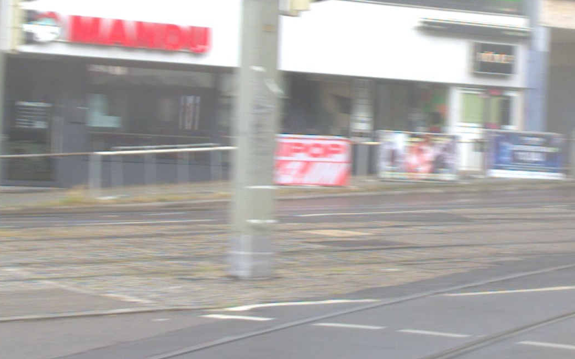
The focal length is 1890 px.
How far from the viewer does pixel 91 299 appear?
1432 cm

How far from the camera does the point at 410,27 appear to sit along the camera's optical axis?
38.9m

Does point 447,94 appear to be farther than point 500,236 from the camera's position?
Yes

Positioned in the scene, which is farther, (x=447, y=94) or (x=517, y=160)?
(x=447, y=94)

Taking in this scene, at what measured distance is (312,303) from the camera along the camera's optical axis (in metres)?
13.9

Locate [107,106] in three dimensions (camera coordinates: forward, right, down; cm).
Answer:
(3703, -352, -142)

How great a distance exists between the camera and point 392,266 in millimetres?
17334

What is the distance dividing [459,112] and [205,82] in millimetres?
5646

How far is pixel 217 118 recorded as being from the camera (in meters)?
38.4

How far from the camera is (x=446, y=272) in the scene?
54.7ft

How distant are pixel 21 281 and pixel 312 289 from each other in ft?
8.45

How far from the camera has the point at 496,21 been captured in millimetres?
39835

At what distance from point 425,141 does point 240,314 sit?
2217 cm

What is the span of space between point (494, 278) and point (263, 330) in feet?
12.8

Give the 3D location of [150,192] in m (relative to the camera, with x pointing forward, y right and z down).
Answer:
(32.99, -2.39, 0.23)

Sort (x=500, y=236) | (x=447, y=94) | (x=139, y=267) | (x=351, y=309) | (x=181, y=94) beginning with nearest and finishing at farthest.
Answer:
(x=351, y=309), (x=139, y=267), (x=500, y=236), (x=181, y=94), (x=447, y=94)

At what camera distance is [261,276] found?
15595mm

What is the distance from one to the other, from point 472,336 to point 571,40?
111 feet

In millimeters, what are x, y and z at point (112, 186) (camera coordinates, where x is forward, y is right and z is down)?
(32848, -3032, 115)

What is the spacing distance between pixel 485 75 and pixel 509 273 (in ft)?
77.3

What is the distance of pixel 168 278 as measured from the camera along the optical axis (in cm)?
1611

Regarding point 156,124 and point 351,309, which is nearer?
point 351,309

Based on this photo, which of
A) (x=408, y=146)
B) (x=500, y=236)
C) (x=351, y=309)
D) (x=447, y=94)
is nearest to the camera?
(x=351, y=309)
